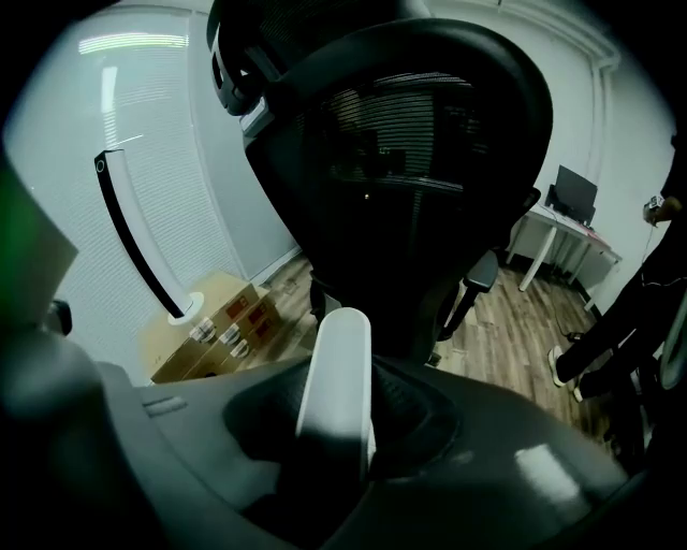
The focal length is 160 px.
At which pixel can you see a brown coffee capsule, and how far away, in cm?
I can't answer that: there isn't a brown coffee capsule in the photo.
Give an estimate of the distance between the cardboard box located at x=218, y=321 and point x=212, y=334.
Approx. 7.3 centimeters
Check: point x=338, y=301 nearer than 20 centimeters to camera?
No
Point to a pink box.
I can't spot any pink box.
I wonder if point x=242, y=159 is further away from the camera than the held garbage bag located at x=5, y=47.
I can't tell, because I don't see any held garbage bag.
